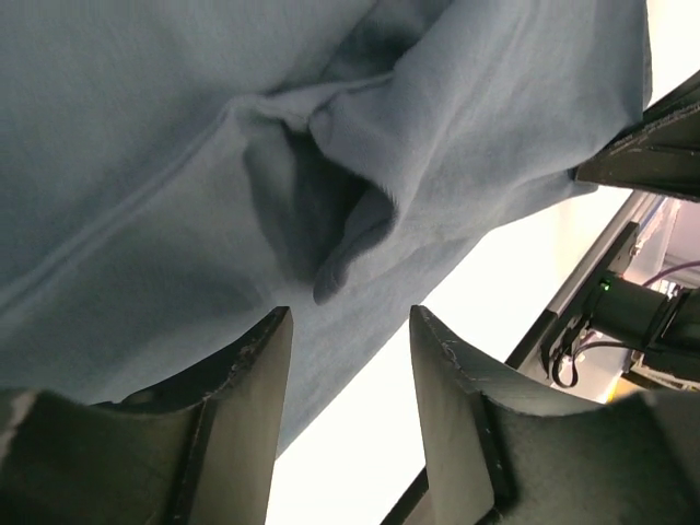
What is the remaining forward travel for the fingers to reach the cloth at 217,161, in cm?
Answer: 1.4
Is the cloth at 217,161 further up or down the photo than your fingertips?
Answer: up
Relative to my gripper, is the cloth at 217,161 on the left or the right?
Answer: left
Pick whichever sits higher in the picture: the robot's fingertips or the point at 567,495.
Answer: the robot's fingertips
